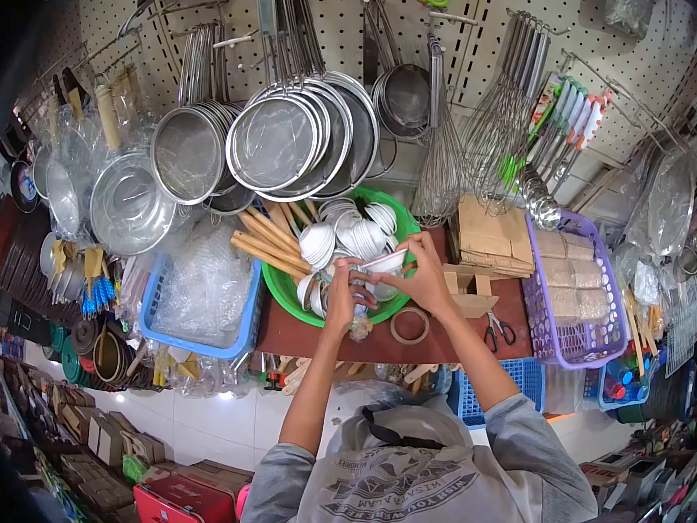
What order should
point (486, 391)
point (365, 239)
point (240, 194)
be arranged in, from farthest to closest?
point (365, 239) → point (240, 194) → point (486, 391)

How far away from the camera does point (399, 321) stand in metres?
0.625

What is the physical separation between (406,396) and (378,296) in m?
0.519

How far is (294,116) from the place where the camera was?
30.0cm

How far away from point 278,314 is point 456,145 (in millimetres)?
548

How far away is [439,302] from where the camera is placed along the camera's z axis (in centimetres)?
40.5

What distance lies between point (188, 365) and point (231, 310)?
1.931 feet

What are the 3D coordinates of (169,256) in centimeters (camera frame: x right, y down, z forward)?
(-46.7, -1.5, 58.2)

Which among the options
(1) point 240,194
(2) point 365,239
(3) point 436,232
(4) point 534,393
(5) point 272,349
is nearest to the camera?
(1) point 240,194

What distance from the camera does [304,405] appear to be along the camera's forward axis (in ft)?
1.234

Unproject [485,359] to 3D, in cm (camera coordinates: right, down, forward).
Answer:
(22.1, 16.1, 37.4)

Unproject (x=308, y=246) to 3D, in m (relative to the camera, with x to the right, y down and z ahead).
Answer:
(-0.081, -0.030, 0.543)

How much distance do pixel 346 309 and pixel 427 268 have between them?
5.67 inches

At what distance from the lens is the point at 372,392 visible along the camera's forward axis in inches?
36.44

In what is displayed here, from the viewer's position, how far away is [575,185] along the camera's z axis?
0.556 metres

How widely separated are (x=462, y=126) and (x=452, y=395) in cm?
90.1

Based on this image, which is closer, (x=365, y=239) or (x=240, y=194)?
(x=240, y=194)

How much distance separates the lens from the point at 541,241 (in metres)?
0.579

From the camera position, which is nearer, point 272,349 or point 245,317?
point 245,317

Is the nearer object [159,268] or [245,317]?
[245,317]

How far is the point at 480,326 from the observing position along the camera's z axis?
60.1cm

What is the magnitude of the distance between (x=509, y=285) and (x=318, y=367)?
1.832ft

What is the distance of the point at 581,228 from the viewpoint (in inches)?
24.02
